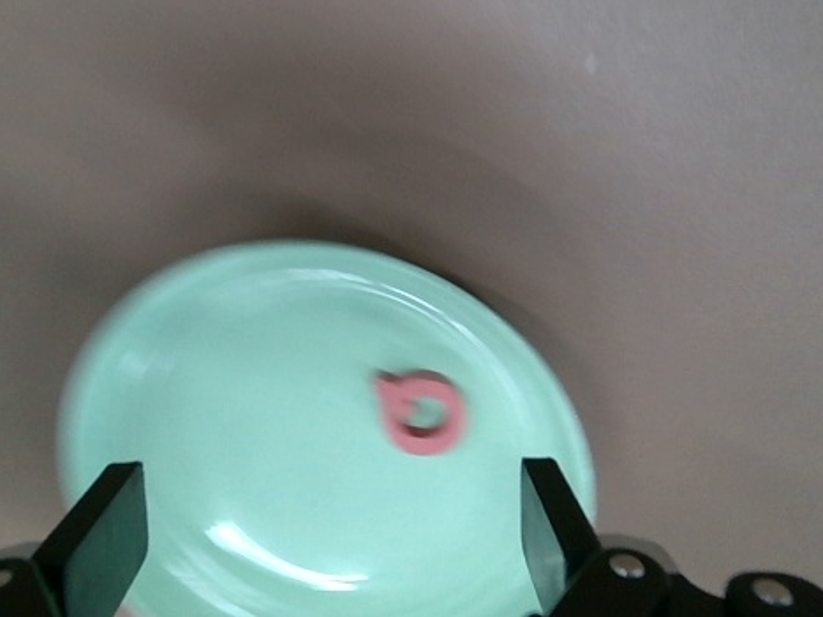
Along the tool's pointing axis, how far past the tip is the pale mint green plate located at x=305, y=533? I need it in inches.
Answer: About 4.3 in along the axis.
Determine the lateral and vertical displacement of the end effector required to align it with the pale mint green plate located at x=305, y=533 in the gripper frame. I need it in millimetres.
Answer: Move the gripper 18 mm to the left and 81 mm down.
